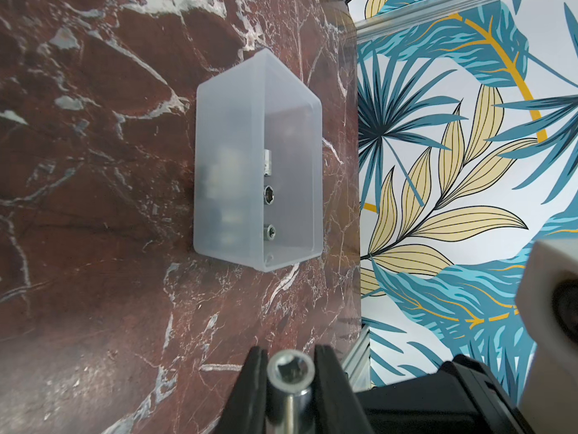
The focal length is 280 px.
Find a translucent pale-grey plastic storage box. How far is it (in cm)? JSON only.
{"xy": [258, 112], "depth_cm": 19.1}
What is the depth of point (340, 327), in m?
0.53
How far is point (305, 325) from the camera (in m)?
0.40
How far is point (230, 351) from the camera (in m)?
0.26
